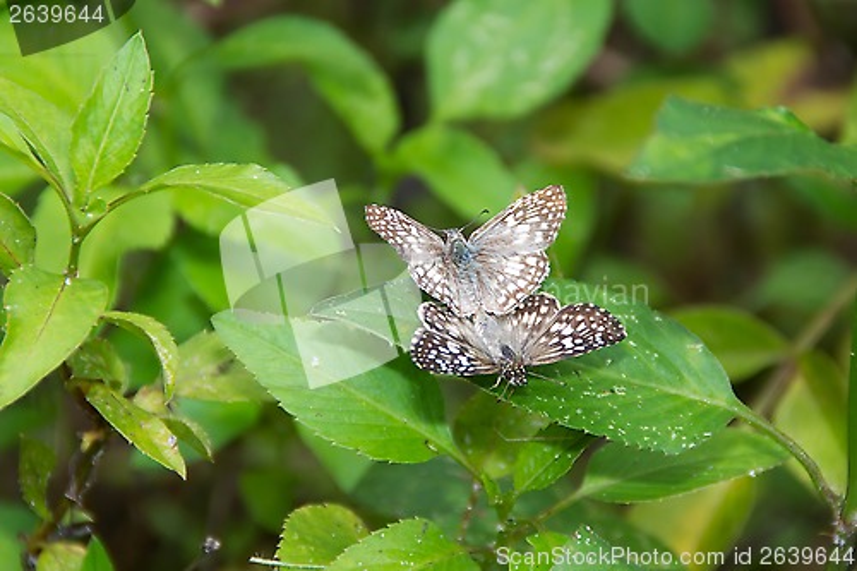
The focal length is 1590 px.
(1) What distance is the mating butterfly pair from the camera at, in cm? Return JSON.
Solution: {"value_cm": 22.9}
(2) how far away is the white butterfly @ (480, 254) from the camera in this shot
Give it in cm. Return JSON.
Solution: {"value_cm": 24.1}
(3) How far away from the viewer does the butterfly @ (511, 338) sit, in cm? Return JSON.
Solution: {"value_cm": 22.0}
